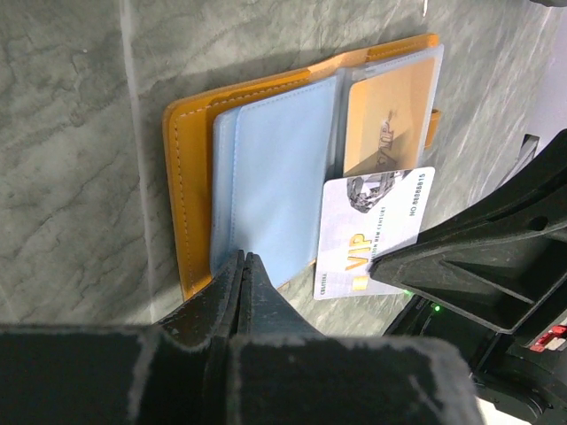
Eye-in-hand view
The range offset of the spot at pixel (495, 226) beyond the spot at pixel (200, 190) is 69 mm.
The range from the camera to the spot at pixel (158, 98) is 105 mm.
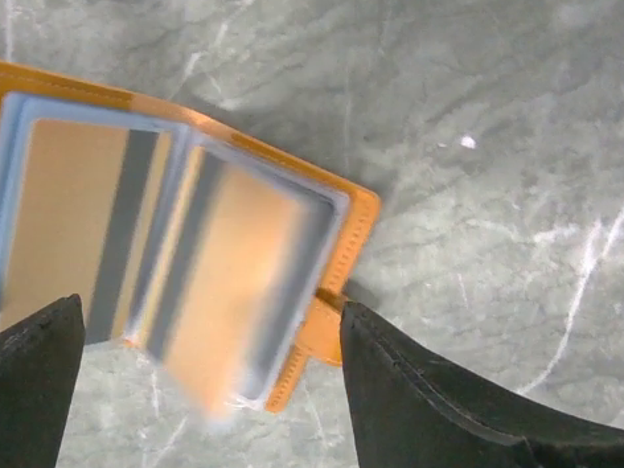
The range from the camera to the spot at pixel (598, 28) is 185 mm.
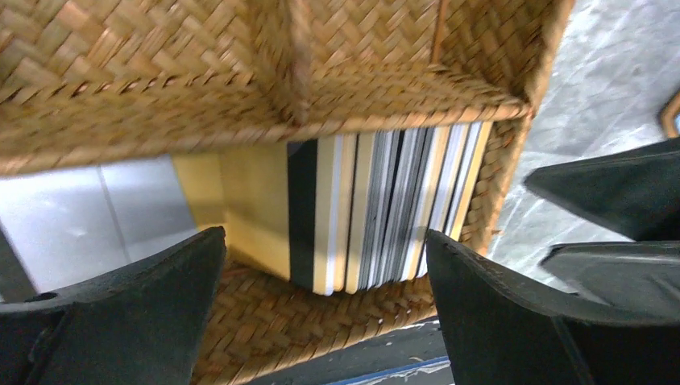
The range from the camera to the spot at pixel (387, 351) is 300 mm.
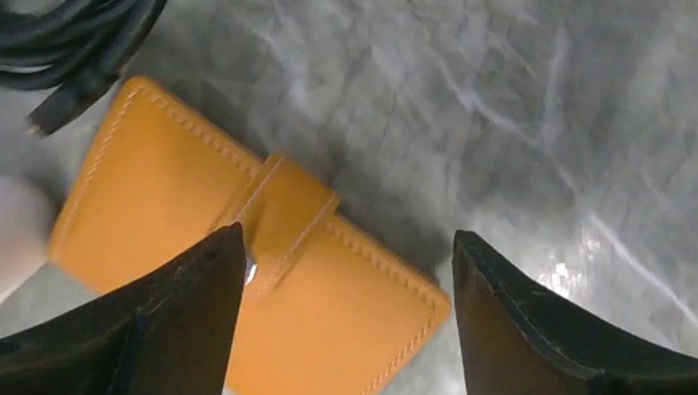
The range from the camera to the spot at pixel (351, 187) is 168 mm.
